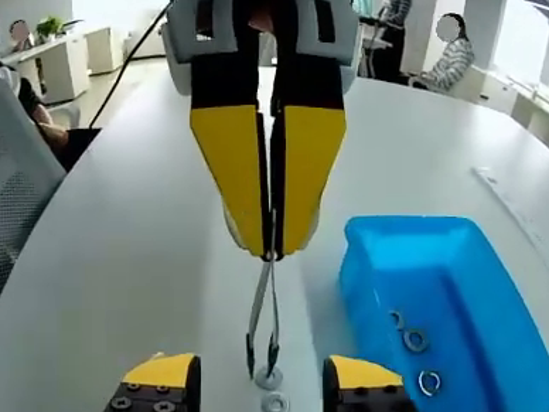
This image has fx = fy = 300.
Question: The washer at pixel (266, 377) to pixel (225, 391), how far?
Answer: 1.0 inches

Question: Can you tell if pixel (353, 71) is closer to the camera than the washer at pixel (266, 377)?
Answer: yes

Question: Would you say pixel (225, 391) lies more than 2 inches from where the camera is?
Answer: yes

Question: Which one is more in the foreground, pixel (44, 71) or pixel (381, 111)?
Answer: pixel (381, 111)

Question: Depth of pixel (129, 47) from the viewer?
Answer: 139.4 inches

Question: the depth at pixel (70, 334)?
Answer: 6.1 inches

